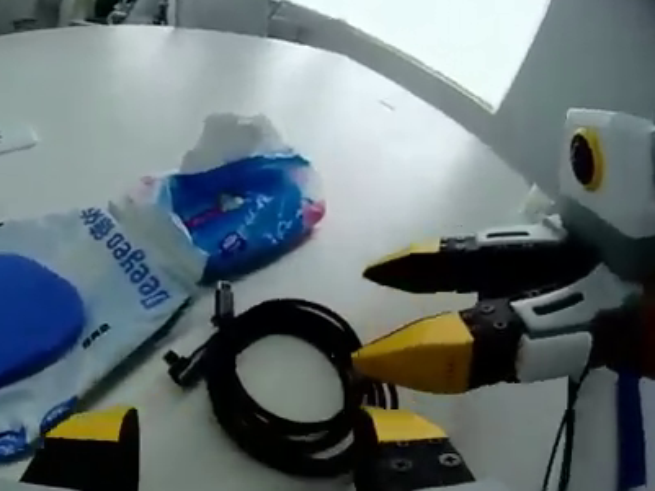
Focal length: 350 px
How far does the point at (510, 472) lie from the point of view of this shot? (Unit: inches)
about 7.2in
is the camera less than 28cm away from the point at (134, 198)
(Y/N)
Y
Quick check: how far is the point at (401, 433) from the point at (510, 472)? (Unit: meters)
about 0.181m
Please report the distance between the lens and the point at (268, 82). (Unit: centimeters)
about 49.7cm
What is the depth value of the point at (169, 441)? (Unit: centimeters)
about 13.0cm
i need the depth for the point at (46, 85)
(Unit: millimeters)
about 288mm
